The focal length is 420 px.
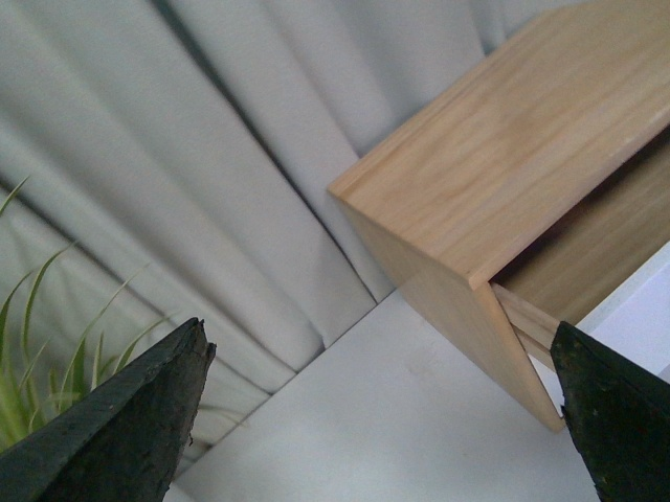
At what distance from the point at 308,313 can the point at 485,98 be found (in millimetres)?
332

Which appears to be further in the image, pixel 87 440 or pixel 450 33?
pixel 450 33

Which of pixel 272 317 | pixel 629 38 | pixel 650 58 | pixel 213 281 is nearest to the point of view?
pixel 650 58

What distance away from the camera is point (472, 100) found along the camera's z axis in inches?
17.63

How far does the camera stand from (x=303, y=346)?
0.590 m

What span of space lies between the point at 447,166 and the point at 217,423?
460 millimetres

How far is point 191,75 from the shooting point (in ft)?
1.261

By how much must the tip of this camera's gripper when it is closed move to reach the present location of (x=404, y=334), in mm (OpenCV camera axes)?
(83, 85, 456)

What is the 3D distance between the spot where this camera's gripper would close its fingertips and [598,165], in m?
0.239

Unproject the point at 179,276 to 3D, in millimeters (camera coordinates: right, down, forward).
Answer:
(-172, 22, 462)

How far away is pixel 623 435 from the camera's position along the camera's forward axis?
76mm

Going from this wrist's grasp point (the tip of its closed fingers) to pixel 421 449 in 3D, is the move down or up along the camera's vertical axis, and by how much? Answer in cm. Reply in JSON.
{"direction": "down", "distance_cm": 18.0}

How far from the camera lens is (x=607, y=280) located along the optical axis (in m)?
0.292

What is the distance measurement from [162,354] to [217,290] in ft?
1.402

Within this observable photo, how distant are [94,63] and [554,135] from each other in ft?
1.256

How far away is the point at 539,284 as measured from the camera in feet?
1.059

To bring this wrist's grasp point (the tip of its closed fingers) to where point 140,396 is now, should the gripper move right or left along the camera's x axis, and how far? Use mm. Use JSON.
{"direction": "left", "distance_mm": 44}

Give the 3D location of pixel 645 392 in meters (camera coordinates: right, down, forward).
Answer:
(0.055, 0.024, 0.073)

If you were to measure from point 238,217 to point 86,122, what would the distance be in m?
0.167

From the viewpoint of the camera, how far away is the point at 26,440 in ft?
0.203

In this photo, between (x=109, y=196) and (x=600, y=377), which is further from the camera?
(x=109, y=196)

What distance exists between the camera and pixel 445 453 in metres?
0.409

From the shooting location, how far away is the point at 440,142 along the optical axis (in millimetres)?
419

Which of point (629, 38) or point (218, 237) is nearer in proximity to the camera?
point (629, 38)

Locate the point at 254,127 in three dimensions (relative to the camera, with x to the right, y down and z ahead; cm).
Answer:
(-8.3, -13.4, 43.2)

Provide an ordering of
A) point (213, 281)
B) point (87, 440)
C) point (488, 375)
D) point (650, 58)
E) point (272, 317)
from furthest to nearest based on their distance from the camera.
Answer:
point (272, 317) > point (213, 281) > point (488, 375) > point (650, 58) > point (87, 440)

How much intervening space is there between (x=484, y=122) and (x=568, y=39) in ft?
0.469
